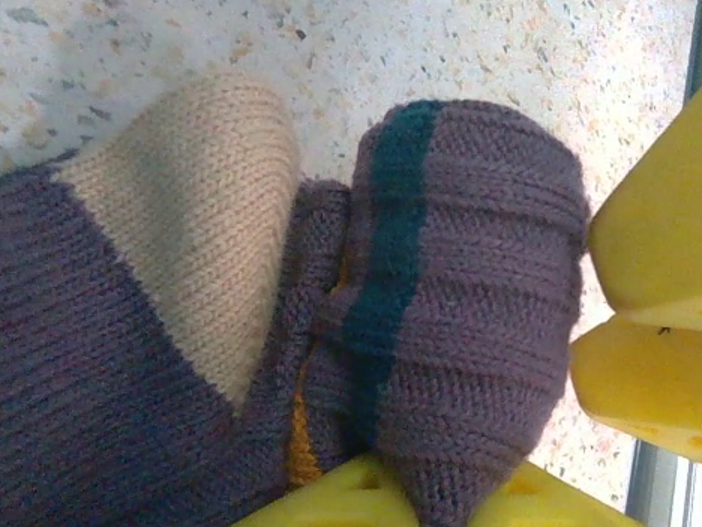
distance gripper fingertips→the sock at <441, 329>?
Around 3.3 centimetres, I'd say.
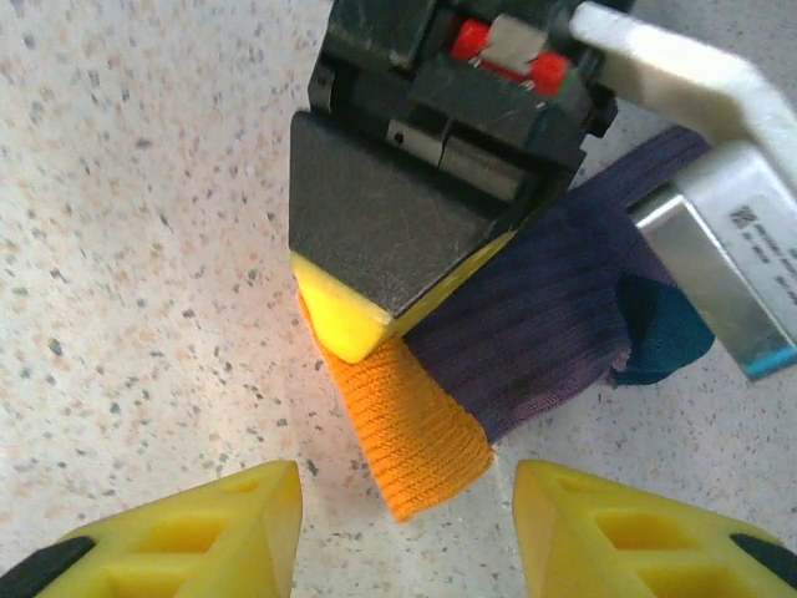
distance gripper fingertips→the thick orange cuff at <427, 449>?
Around 5.3 centimetres, I'd say.
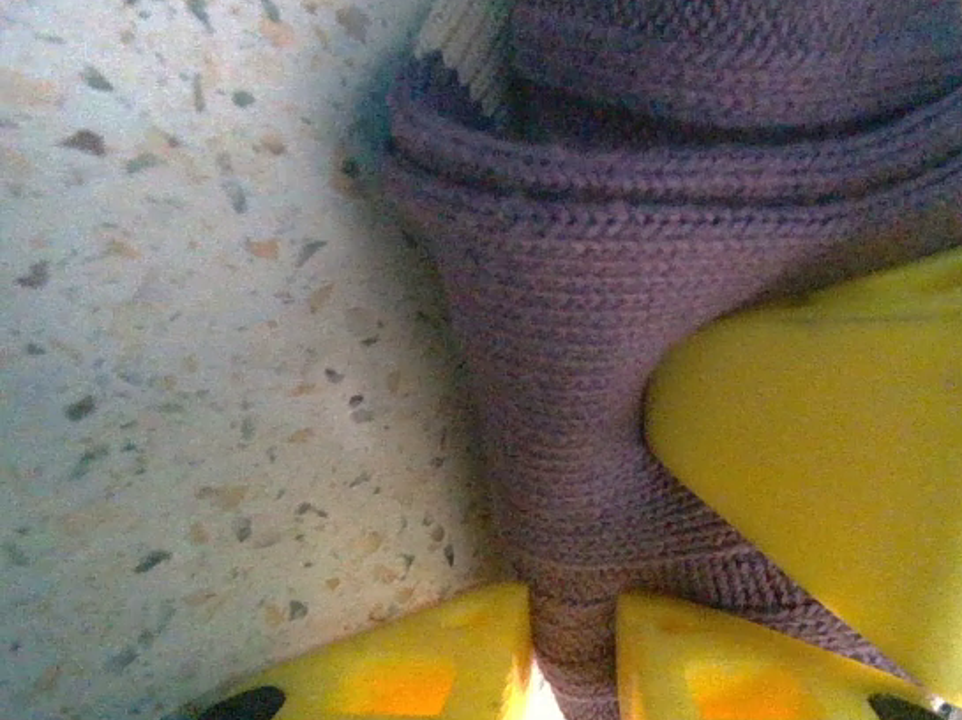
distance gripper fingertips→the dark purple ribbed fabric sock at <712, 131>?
Around 6.5 centimetres, I'd say.
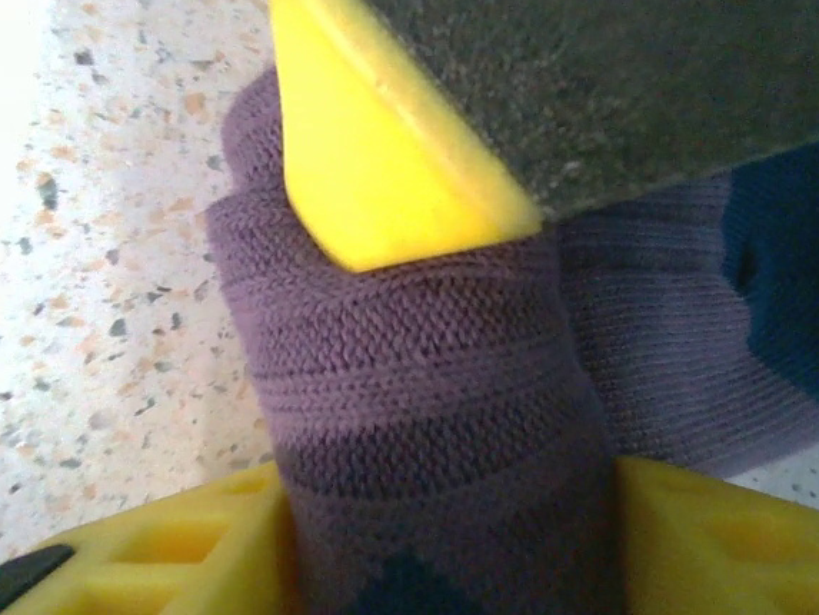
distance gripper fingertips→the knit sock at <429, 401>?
Around 3.3 centimetres, I'd say.
